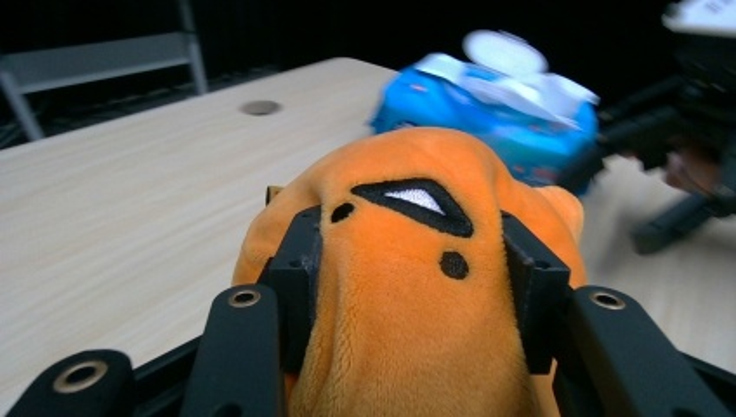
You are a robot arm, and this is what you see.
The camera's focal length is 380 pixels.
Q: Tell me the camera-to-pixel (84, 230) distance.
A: about 27.8 cm
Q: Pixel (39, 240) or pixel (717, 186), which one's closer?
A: pixel (717, 186)
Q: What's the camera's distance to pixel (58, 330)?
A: about 21.2 cm
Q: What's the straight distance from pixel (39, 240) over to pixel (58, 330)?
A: about 9.4 cm
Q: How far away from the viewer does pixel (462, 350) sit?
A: about 7.3 cm
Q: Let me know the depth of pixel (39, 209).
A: about 29.5 cm
